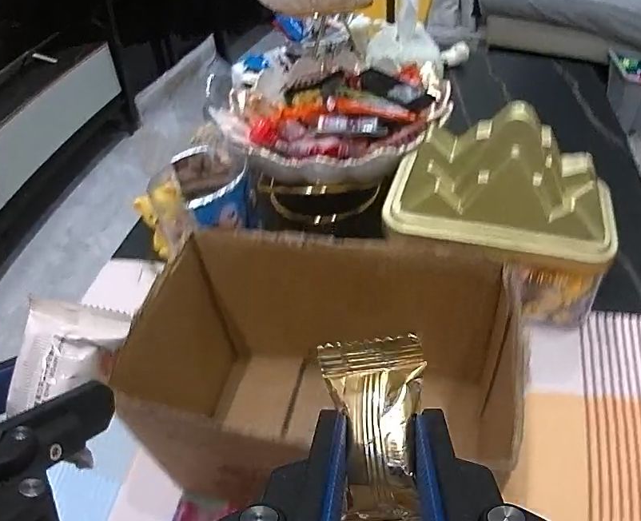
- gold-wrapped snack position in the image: [377, 429]
